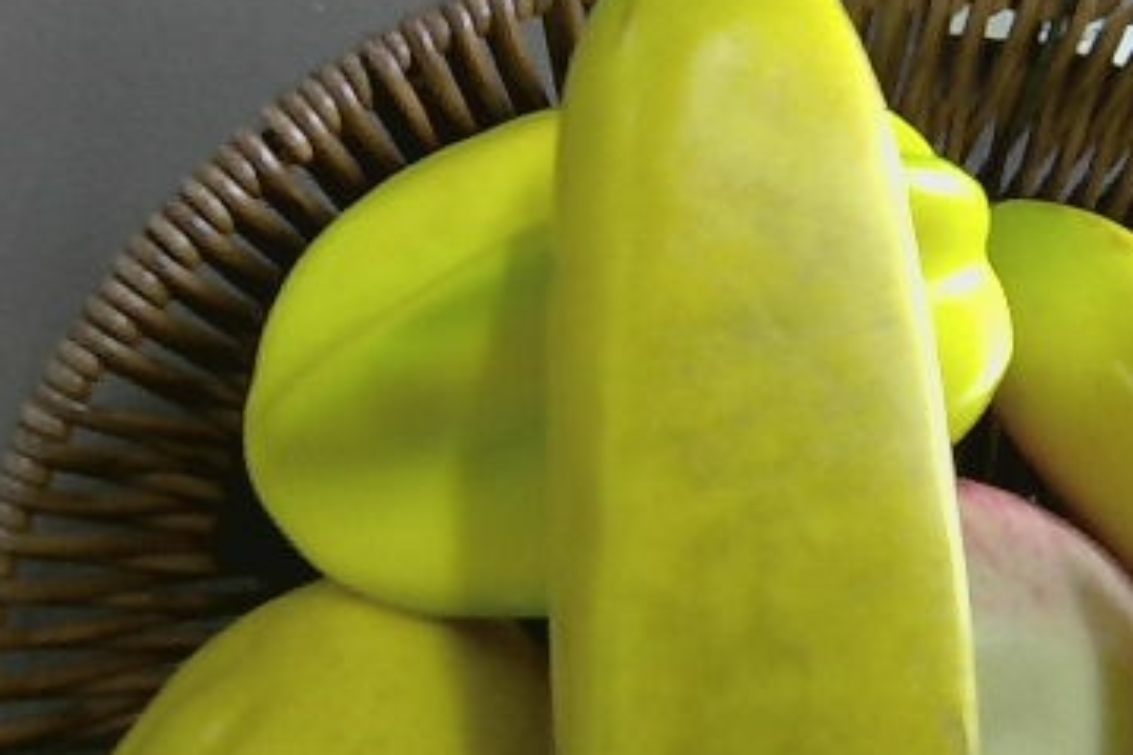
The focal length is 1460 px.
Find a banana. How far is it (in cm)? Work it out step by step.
Location: (759, 576)
Opposite edges: (554, 477), (952, 467)
Size in pixels = sqrt((952 - 554)^2 + (477 - 467)^2) = 398 px
Real size: about 3.7 cm
Depth = focal length * real size / size in pixels = 1460 * 3.7 / 398 = 13.6 cm
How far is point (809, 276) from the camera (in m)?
0.134
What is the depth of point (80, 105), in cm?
23.9
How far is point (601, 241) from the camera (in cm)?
13.9
